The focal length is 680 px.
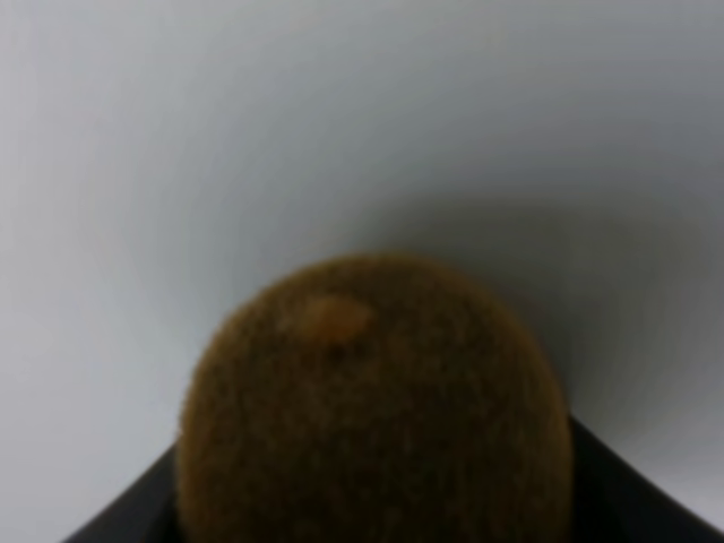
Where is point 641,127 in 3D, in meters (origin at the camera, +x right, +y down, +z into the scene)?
(0.037, -0.020, 0.090)

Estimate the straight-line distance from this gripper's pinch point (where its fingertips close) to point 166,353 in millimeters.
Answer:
44

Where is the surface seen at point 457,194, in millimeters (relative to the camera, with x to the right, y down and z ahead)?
(15, -12, 101)

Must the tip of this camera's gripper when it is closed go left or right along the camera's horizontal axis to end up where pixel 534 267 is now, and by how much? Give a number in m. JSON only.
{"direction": "right", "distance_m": 0.022}

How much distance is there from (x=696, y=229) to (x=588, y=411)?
38 millimetres

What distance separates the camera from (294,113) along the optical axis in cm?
9.8

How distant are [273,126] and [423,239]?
28 mm

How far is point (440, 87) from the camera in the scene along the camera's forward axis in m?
0.092

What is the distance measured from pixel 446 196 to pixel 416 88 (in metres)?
0.017

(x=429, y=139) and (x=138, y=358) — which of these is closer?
(x=429, y=139)

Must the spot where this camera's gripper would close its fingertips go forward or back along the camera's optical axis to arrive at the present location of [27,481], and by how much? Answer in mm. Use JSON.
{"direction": "forward", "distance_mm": 36}

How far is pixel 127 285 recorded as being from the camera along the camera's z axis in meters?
0.121

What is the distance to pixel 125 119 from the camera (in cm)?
10.3

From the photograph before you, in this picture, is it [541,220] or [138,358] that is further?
[138,358]

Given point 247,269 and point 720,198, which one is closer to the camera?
point 720,198

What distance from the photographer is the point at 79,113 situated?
0.104m

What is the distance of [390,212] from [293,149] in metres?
0.017

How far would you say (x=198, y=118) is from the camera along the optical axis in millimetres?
101

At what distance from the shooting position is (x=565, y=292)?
0.107 m

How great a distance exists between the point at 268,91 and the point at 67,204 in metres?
0.043

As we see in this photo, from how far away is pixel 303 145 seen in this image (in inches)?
3.96

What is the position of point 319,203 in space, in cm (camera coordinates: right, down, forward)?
(-0.6, -1.1, 10.6)

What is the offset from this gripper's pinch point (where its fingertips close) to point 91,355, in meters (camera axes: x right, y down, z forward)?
(-0.056, -0.015, 0.011)

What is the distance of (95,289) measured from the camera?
12.3 cm
